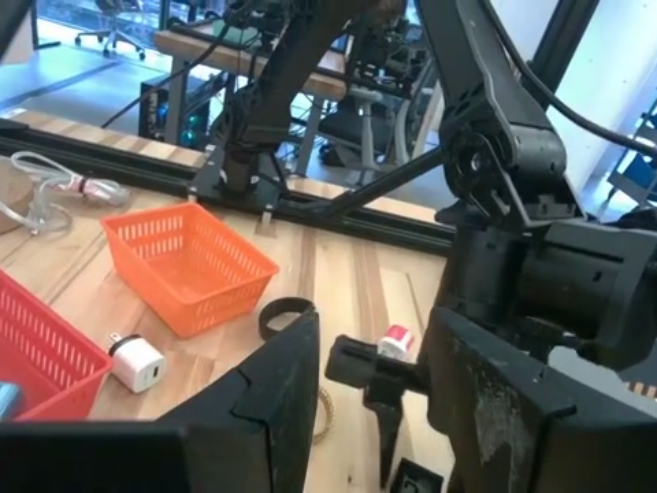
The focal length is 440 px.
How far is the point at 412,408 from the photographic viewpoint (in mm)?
408

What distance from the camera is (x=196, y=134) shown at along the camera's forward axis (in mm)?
2534

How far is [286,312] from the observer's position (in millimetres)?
477

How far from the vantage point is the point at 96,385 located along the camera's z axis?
29.6 cm

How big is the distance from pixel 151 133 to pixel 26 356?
2.164m

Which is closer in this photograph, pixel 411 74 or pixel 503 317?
pixel 503 317

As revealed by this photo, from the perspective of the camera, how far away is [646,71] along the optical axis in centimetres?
350.3

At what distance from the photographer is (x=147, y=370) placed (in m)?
0.344

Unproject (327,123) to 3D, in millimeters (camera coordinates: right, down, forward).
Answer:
(-2, -670, 2435)

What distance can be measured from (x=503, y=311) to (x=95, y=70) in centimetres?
437.1

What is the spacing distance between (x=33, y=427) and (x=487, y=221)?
0.270 metres

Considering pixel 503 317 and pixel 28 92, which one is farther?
pixel 28 92

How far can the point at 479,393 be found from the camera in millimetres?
77

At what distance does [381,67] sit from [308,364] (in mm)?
2193

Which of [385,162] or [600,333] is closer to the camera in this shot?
[600,333]

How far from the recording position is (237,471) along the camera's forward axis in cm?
4.5

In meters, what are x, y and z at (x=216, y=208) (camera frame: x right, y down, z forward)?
(-0.159, -0.054, 0.638)

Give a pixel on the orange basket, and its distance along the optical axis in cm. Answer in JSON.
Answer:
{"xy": [189, 263], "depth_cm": 51.0}
